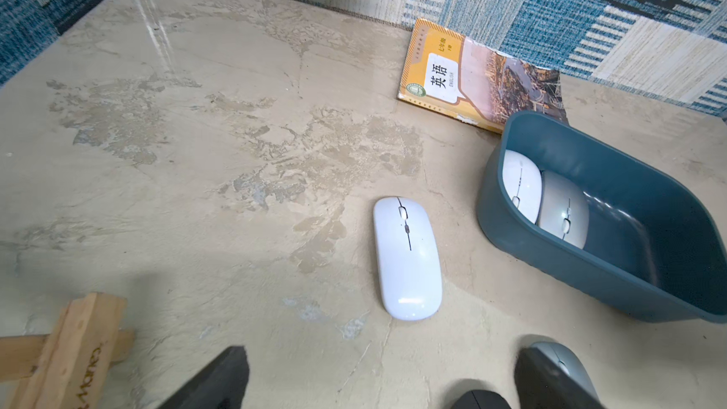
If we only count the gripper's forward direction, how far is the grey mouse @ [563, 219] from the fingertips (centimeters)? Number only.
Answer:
20.4
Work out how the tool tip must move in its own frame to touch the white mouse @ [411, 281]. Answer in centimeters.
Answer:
right by 2.1 / down by 7.4 / forward by 11.7
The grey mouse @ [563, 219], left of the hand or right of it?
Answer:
right
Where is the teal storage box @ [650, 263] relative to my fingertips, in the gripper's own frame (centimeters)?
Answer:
right by 31.7 / down by 12.9 / forward by 20.6
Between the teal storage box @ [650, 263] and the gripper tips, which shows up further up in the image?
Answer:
the teal storage box @ [650, 263]
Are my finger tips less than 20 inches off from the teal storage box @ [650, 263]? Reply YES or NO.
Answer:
YES
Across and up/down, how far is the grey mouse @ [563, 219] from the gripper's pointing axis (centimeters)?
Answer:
right by 19.5 / down by 7.1
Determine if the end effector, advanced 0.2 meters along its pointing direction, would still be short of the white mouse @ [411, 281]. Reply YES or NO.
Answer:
NO
